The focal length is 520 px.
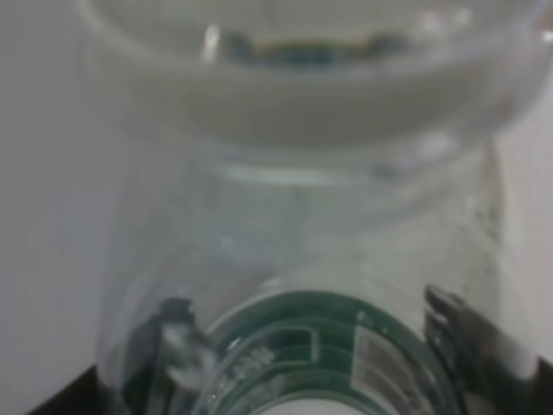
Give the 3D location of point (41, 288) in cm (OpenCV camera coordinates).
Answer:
(-17.9, 6.4, 40.6)

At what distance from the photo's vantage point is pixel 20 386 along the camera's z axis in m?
0.41

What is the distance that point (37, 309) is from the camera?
406 millimetres

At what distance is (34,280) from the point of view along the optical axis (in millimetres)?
407

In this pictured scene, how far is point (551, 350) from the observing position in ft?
1.24

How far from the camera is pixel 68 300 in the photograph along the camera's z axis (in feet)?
1.32

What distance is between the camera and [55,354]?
0.40 metres

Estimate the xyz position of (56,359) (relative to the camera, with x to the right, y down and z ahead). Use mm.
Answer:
(-167, 118, 404)

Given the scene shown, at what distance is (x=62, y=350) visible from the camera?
15.87 inches

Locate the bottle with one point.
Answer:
(301, 260)

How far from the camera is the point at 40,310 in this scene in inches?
15.97
